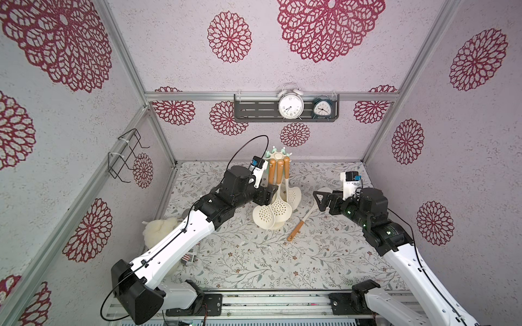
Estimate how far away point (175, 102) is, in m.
0.98
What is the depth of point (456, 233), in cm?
70.4
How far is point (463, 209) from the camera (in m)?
0.68
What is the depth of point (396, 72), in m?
0.89
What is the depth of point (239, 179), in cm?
52.3
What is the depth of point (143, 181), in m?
0.98
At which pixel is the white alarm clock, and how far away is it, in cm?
(291, 104), 88.9 cm
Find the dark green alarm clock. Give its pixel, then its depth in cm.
(323, 108), 91.5 cm
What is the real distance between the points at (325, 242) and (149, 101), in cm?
104.5
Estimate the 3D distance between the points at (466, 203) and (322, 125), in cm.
66.9
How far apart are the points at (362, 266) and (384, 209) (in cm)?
44.3
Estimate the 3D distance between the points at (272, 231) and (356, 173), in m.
0.48
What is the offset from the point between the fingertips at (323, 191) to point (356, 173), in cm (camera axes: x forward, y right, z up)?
-10.8, 7.0, 6.1
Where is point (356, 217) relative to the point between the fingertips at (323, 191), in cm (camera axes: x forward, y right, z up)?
-14.4, 5.3, -6.8
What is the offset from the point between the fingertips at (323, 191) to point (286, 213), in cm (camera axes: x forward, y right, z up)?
15.4, -11.2, -10.6
